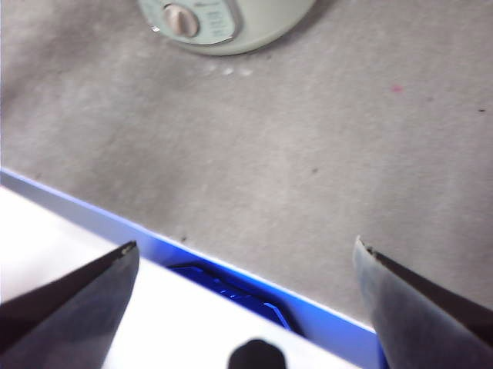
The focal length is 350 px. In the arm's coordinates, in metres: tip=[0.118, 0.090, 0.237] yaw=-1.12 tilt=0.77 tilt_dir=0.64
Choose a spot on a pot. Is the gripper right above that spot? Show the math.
Pot: at (232, 23)
Spot straight below the gripper: (290, 294)
Error right in the image ≈ -0.048 m
Error up in the image ≈ 0.269 m
Image right, in the arm's axes = (cos(yaw), sin(yaw)) = (cos(-1.12), sin(-1.12)) = (0.436, -0.900)
Image up, in the arm's axes = (-sin(yaw), cos(yaw)) = (0.900, 0.436)
Move = error right × image right + error up × image up = -0.048 × (0.436, -0.900) + 0.269 × (0.900, 0.436) = (0.221, 0.160) m
Goal = tip + move = (0.118, 0.090) + (0.221, 0.160) = (0.339, 0.250) m
Length of the move = √(0.221² + 0.160²) = 0.273 m
Lined up (within 0.02 m)? 0.273 ≥ 0.02, so no
